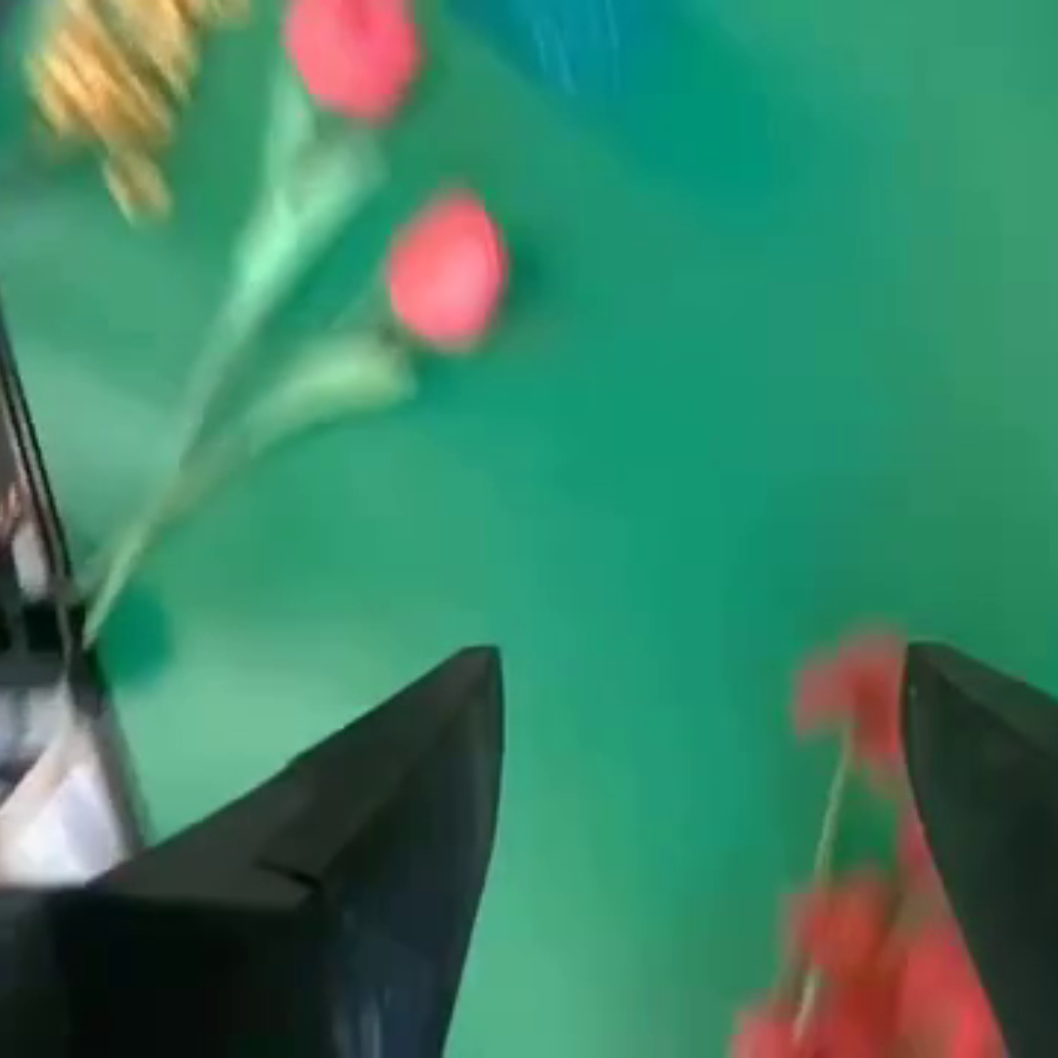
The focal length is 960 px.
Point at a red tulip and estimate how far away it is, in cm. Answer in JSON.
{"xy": [445, 274], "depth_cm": 31.9}
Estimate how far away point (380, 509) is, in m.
0.368
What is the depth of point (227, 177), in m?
0.450
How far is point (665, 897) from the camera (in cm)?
28.2
